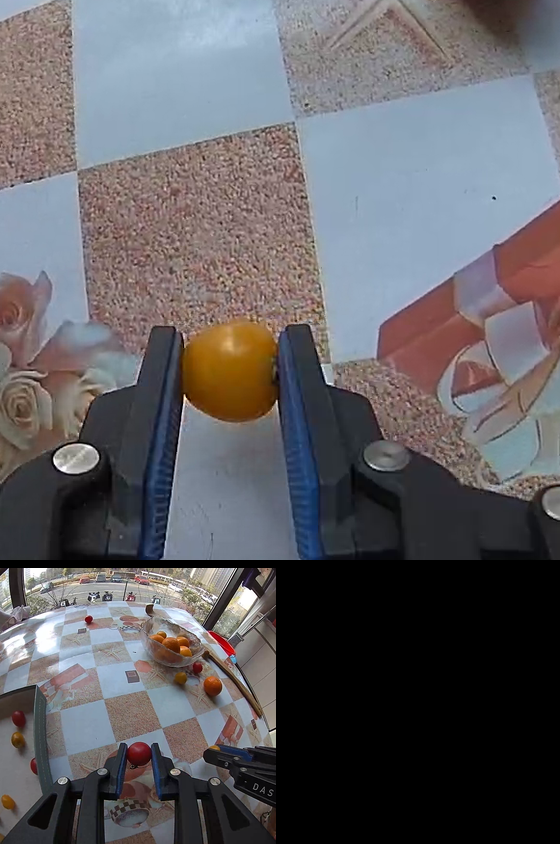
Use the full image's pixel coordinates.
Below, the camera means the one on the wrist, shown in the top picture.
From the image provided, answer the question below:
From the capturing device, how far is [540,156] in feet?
0.461

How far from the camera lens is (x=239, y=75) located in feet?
0.520

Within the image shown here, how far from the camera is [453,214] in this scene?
0.144 m

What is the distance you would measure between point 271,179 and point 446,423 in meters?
0.078

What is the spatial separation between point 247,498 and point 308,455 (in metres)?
0.074

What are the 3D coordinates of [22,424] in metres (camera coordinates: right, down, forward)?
(-0.076, 0.046, 0.164)

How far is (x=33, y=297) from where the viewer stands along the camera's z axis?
6.58 inches

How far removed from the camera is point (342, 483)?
3.07 inches

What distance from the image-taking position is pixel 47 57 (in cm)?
17.3

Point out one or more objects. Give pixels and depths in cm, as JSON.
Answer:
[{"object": "yellow tomato", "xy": [231, 369], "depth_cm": 11.5}]

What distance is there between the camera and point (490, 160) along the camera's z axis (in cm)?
14.3

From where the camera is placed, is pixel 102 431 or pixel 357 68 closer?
pixel 102 431

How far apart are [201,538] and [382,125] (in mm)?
121

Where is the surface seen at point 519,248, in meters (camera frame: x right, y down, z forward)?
(0.060, -0.006, 0.140)

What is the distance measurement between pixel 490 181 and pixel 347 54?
0.052m

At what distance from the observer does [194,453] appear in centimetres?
15.3
